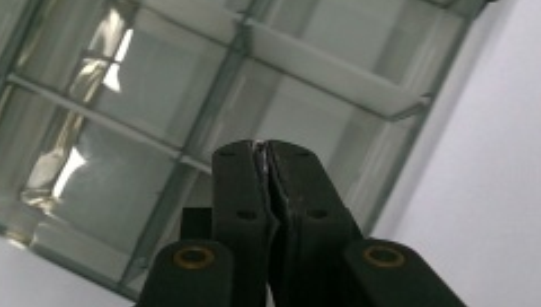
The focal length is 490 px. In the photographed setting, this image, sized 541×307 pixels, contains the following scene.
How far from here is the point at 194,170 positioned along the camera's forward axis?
192mm

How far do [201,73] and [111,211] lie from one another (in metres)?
0.066

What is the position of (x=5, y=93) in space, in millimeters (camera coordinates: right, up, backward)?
(-88, 20, -157)

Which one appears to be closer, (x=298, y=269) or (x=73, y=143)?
(x=298, y=269)

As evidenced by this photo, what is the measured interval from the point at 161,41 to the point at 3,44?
2.40 inches

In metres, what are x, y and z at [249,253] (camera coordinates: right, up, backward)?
(-0.003, -0.016, -0.076)

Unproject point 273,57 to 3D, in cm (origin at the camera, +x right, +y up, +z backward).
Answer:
(0.1, 3.5, -18.4)

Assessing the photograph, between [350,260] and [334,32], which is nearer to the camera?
[350,260]

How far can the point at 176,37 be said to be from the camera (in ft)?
0.646

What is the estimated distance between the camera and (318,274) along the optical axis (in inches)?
3.06

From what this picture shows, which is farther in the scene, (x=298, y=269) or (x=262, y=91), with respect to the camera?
(x=262, y=91)

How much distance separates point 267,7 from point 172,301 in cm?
15.4

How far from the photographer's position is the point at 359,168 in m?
0.196

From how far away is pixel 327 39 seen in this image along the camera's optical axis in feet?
0.650

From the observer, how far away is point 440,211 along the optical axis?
19.6 centimetres

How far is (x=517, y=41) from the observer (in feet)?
0.656

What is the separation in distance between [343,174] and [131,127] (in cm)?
8.6

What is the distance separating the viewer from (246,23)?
0.517 ft

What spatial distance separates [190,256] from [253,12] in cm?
11.0

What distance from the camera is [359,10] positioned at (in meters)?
0.199

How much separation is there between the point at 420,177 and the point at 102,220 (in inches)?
5.02
